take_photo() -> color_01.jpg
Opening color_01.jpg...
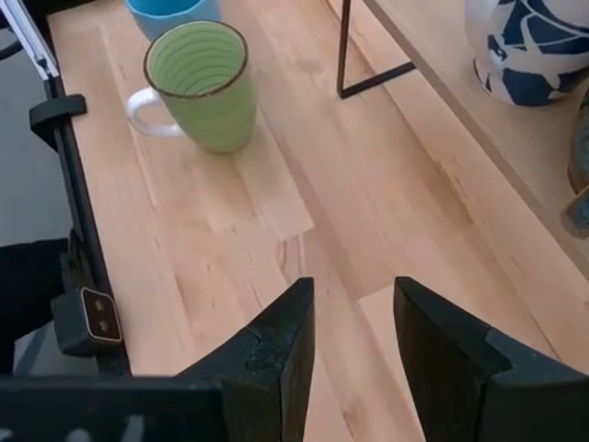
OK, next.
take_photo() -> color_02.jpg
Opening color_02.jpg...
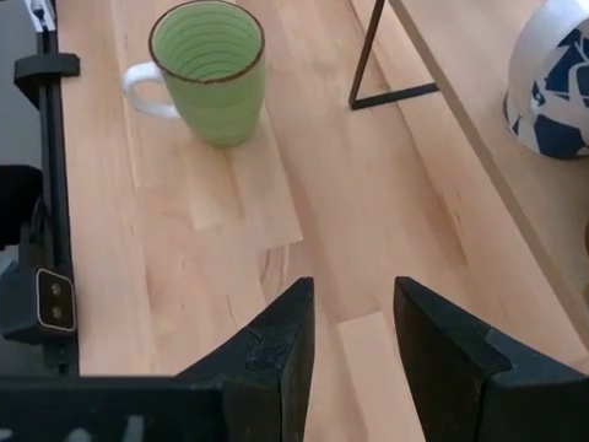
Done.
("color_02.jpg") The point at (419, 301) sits nine centimetres from the camera.
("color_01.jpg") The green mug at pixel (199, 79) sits thirty-nine centimetres from the camera.
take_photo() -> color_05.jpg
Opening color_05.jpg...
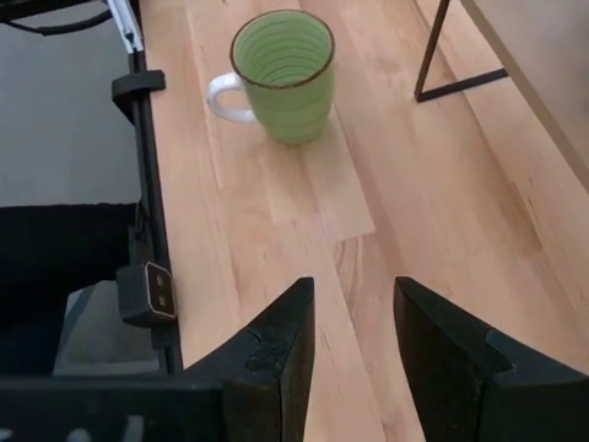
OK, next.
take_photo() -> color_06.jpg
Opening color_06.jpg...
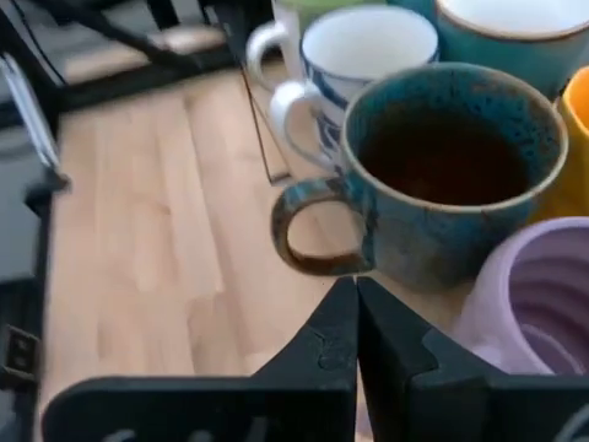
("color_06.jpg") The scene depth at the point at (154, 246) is fifty centimetres.
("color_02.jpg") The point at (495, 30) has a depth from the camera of twenty-seven centimetres.
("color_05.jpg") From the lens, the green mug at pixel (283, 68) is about thirty-eight centimetres away.
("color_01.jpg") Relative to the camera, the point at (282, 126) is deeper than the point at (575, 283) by ten centimetres.
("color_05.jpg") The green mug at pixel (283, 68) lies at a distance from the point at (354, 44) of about thirteen centimetres.
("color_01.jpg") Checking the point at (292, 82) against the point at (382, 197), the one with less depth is the point at (382, 197).
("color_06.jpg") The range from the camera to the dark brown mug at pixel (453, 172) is twenty-three centimetres.
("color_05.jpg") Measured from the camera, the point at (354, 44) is forty-seven centimetres away.
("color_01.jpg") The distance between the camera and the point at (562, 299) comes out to thirty-four centimetres.
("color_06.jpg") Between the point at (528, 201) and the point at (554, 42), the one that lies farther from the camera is the point at (554, 42).
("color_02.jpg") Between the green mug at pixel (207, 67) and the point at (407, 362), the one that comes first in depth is the point at (407, 362).
